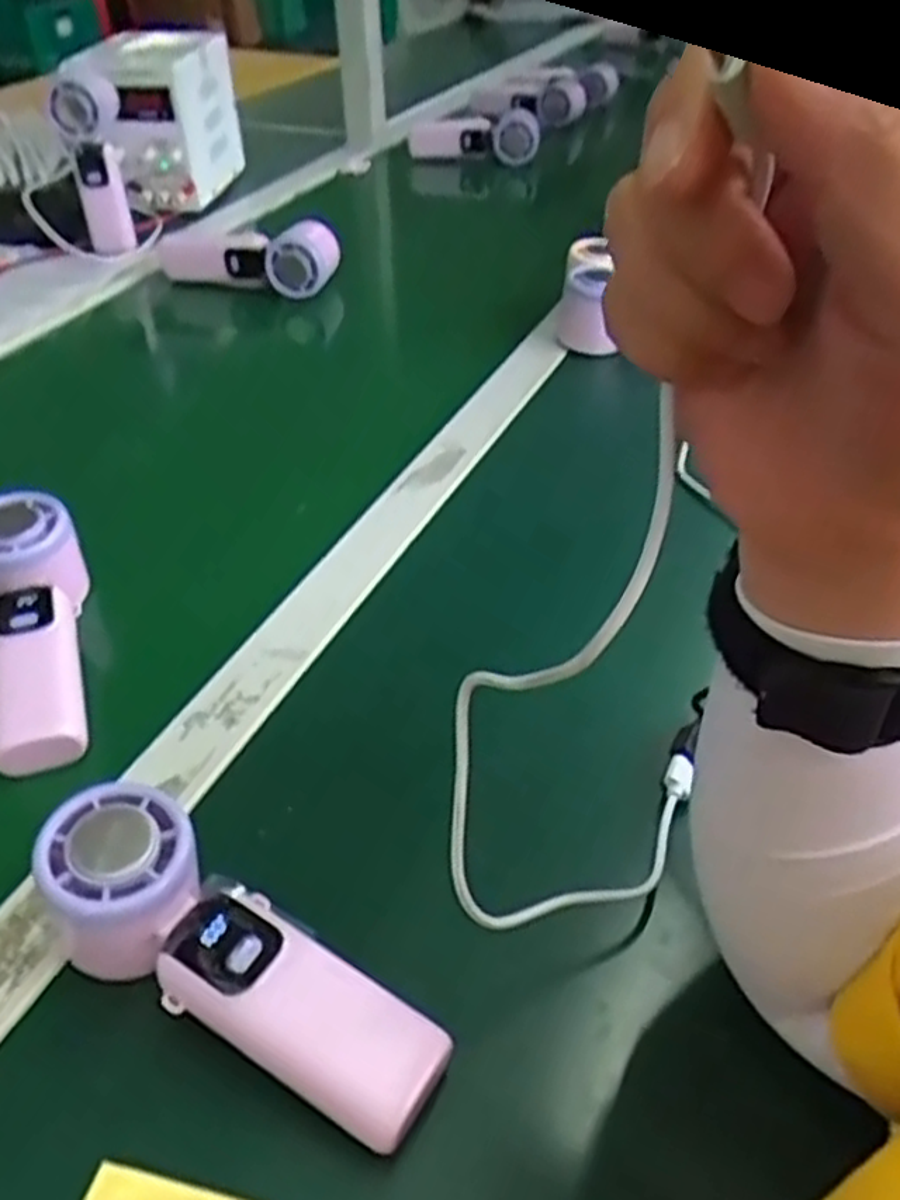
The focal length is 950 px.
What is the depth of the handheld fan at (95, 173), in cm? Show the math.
Opposite edges: (79, 69), (103, 255)
True size: about 19.3 cm
Apparent size = sqrt((103 - 79)^2 + (255 - 69)^2) = 188 px
Distance from the camera = focal length * true size / apparent size = 950 * 19.3 / 188 = 97.5 cm
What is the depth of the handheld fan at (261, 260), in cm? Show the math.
Opposite edges: (163, 272), (341, 252)
True size: about 17.6 cm
Apparent size = sqrt((341 - 163)^2 + (272 - 252)^2) = 179 px
Distance from the camera = focal length * true size / apparent size = 950 * 17.6 / 179 = 93.4 cm
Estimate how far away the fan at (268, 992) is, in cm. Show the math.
Opposite edges: (46, 820), (408, 1130)
True size: about 17.4 cm
Apparent size = sqrt((408 - 46)^2 + (1130 - 820)^2) = 477 px
Distance from the camera = focal length * true size / apparent size = 950 * 17.4 / 477 = 34.7 cm
